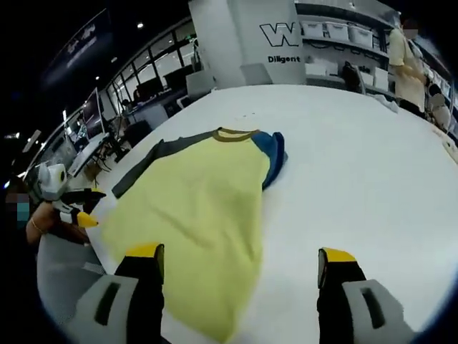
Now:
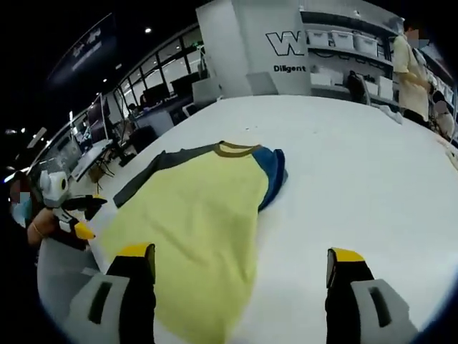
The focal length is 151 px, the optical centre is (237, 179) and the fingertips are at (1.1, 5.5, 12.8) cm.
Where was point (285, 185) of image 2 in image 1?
[286, 166]
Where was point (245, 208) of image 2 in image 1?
[248, 187]
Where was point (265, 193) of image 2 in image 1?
[267, 173]
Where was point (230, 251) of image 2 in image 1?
[235, 229]
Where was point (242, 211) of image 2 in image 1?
[246, 189]
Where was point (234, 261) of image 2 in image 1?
[240, 238]
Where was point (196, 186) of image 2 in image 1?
[197, 171]
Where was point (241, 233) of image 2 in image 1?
[246, 211]
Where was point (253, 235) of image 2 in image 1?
[259, 212]
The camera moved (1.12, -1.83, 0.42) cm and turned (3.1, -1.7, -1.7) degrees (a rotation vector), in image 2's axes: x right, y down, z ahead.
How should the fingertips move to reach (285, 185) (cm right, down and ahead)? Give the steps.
In image 1: (286, 166)
Lens distortion: small
Without the rotation = (286, 166) rotated by (-3.1, 1.7, 1.7) degrees = (291, 176)
Disparity in y = 176 - 185 = -9 px, too small to triangulate
Depth ≈ 27.5 cm
Right of the camera ≈ 9.0 cm
Down from the camera ≈ 1.1 cm
Offset = (right, down, depth) - fingertips = (9.0, 1.1, 27.5) - (1.1, 5.5, 12.8) = (7.9, -4.4, 14.7) cm
Is that point where the fingertips would close? no
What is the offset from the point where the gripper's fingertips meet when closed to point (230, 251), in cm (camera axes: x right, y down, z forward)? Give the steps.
In image 1: (235, 229)
Lens distortion: too large to triangulate
Depth ≈ 19.4 cm
Right of the camera ≈ -1.1 cm
Down from the camera ≈ 10.1 cm
Offset = (right, down, depth) - fingertips = (-1.1, 10.1, 19.4) - (1.1, 5.5, 12.8) = (-2.2, 4.6, 6.6) cm
Is that point where the fingertips would close? no
